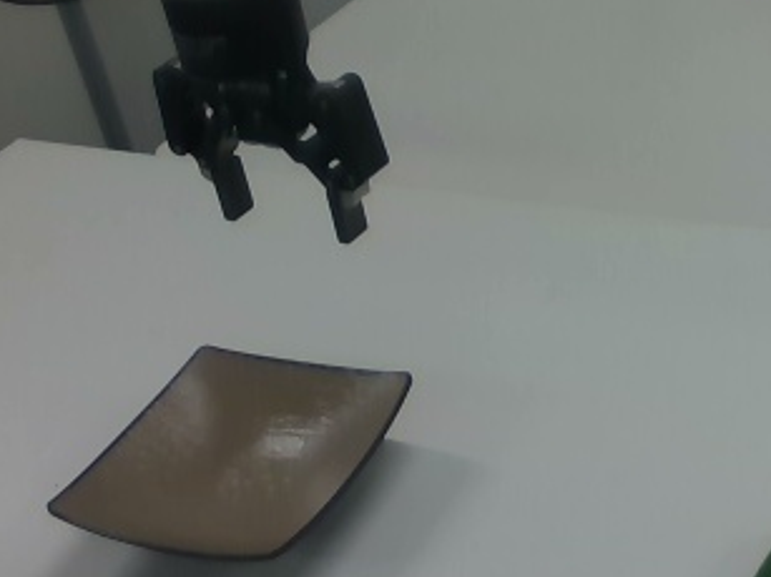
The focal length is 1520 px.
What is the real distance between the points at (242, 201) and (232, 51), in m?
0.14
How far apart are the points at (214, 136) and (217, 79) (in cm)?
6.7
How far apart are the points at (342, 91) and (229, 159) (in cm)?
12.7
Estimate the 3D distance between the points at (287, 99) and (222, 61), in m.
0.04
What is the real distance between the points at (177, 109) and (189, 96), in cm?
1.1
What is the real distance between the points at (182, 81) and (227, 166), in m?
0.06
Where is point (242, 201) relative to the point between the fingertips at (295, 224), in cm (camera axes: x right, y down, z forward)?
-3.6, -1.5, 2.0
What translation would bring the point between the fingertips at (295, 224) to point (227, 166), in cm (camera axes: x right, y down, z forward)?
-4.2, -3.6, 0.4
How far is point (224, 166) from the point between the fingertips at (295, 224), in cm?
5.6
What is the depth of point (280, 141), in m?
0.87
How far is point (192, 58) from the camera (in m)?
0.84
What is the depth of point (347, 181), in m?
0.87
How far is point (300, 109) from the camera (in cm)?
86.1
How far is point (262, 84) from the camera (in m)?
0.86
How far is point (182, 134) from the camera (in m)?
0.93
